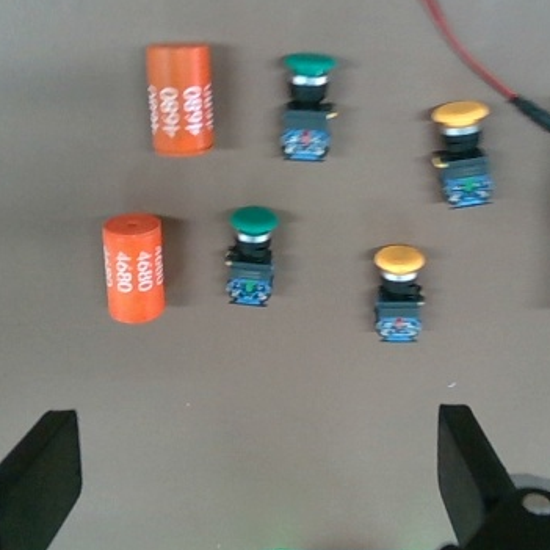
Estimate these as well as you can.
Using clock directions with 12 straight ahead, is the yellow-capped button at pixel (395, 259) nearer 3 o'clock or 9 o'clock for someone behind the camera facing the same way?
3 o'clock
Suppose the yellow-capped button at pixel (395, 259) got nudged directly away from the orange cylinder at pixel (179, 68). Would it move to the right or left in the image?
right
